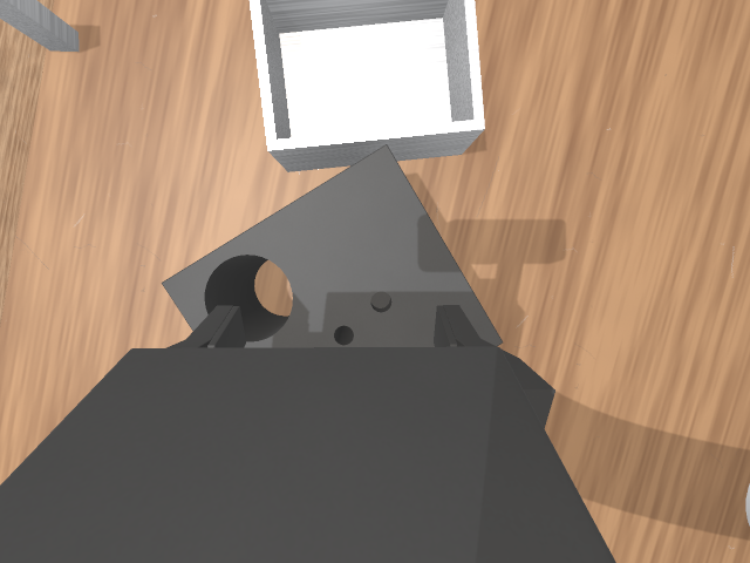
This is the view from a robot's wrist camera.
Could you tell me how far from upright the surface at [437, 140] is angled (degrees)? 0
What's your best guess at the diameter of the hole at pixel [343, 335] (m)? 0.009
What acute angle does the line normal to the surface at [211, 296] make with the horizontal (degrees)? 0
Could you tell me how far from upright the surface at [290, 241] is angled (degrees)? 90
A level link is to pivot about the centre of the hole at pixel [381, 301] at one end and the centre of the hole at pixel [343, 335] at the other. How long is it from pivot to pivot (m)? 0.022
